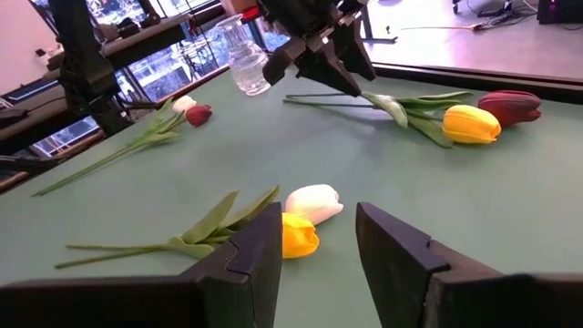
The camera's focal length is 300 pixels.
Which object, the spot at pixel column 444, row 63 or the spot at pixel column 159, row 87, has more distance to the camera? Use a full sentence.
Out of the spot at pixel column 444, row 63 and the spot at pixel column 159, row 87, the one further from the camera is the spot at pixel column 159, row 87.
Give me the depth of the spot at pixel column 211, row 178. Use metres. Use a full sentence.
From the lens, the spot at pixel column 211, row 178 is about 0.369 meters away.
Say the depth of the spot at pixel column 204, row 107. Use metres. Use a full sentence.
The estimated depth of the spot at pixel column 204, row 107 from the camera is 0.522 meters.
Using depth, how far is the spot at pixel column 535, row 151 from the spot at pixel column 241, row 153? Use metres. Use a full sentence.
Taking depth into account, the spot at pixel column 535, row 151 and the spot at pixel column 241, row 153 are 0.307 meters apart.
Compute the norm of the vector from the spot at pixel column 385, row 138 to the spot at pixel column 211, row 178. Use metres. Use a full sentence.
The real-world distance between the spot at pixel column 385, row 138 and the spot at pixel column 211, row 178 is approximately 0.213 meters.
